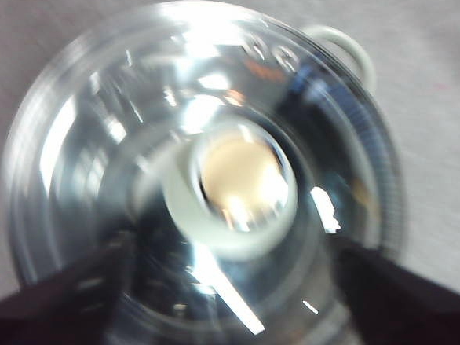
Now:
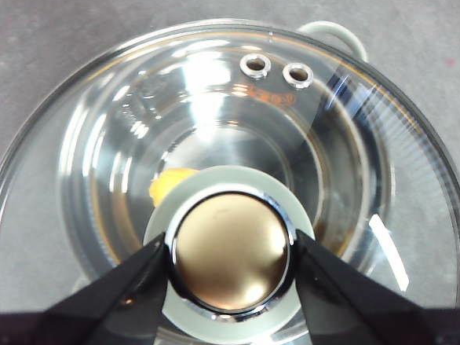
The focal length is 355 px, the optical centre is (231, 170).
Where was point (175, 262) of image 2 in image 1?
moved
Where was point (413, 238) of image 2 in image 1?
hidden
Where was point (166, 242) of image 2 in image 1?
moved
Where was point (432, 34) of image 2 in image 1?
[425, 58]
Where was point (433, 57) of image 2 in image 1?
[425, 82]
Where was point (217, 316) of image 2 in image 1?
moved
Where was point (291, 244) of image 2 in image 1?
moved
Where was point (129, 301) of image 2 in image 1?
on the gripper
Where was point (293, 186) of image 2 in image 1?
hidden
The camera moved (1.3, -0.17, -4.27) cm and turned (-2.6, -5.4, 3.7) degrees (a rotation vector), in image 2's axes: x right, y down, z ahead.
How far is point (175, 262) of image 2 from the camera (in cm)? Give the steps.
In image 1: it moved, so can't triangulate
Estimated depth ≈ 11.2 cm
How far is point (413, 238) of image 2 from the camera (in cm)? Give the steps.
In image 1: hidden, so can't triangulate
Estimated depth ≈ 40.1 cm
